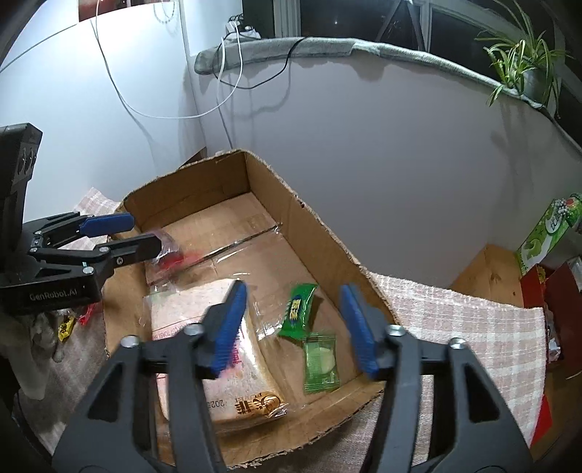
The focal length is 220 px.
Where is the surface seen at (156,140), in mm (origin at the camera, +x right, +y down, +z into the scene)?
(-364, -238, 488)

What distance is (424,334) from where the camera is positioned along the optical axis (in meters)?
0.153

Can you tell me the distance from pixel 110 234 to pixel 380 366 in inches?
8.81

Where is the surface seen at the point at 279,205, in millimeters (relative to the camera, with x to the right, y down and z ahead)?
(-12, -24, 213)

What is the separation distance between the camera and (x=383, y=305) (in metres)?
0.116

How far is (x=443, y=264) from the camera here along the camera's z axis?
63.4cm

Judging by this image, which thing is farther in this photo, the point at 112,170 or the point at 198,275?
the point at 112,170

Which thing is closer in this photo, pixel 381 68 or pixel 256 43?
pixel 381 68

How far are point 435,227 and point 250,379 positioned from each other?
24.87 inches

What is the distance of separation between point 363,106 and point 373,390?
0.500 metres

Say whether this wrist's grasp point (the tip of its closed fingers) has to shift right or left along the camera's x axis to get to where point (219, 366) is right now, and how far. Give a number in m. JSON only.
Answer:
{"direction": "left", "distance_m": 0.027}

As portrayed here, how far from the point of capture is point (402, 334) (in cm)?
7.1

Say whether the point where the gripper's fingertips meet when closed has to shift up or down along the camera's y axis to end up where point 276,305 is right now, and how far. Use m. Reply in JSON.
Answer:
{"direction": "down", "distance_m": 0.026}

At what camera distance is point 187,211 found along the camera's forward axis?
0.833 ft

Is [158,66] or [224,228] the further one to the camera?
[158,66]

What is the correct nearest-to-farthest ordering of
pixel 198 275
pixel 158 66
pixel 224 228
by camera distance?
pixel 198 275 → pixel 224 228 → pixel 158 66

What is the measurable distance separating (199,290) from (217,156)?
0.497 feet

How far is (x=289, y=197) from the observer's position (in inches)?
7.47

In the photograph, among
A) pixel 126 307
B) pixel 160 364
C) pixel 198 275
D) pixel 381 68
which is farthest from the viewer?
pixel 381 68

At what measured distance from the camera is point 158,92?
0.425 metres

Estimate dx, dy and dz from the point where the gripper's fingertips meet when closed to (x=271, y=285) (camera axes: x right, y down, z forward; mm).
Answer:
(-20, 13, 64)

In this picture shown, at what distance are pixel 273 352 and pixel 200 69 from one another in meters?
0.653

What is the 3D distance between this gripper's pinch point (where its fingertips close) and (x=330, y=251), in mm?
43

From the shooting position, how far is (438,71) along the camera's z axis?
291 mm

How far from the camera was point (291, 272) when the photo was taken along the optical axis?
20.1 cm

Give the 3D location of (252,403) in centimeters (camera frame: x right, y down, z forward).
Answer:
(-2.2, 9.6, 9.5)

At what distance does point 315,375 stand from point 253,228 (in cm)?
15.7
